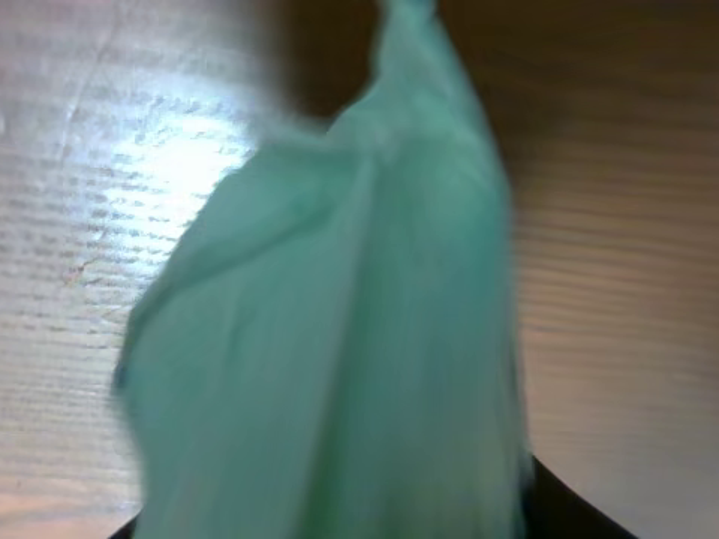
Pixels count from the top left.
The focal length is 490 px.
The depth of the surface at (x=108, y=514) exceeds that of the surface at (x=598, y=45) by 8.6 cm.
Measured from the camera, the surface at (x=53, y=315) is 11.4 cm away.
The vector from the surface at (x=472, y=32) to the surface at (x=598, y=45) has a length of 2.3 cm.
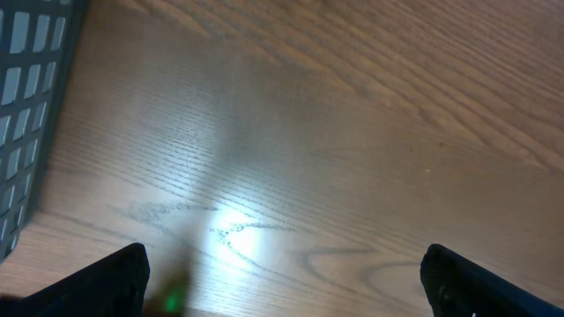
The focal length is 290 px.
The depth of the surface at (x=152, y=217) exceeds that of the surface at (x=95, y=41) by 7.0 cm.
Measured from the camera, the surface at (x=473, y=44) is 30.9 cm away.
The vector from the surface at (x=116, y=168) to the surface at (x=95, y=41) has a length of 13.1 cm.
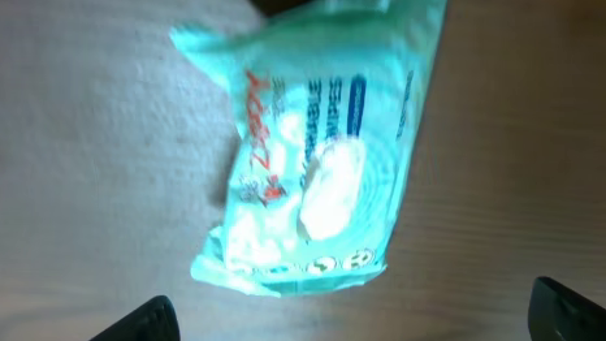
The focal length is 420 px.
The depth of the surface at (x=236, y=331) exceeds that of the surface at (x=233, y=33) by 10.4 cm.
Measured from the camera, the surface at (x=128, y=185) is 18.0 cm away.
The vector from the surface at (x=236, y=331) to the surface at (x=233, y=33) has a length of 17.2 cm.
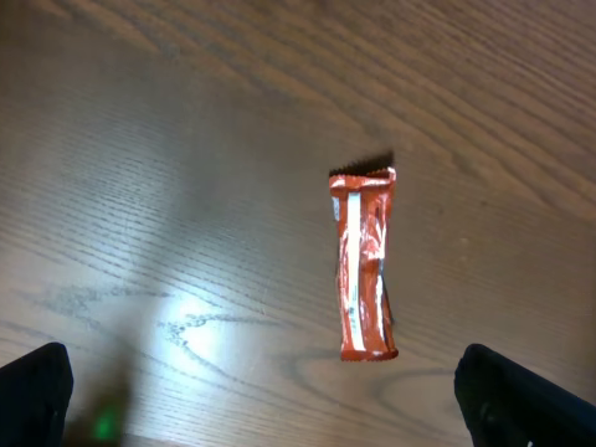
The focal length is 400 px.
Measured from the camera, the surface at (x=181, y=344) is 35.6 cm away.
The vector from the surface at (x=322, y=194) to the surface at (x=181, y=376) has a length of 21.4 cm.
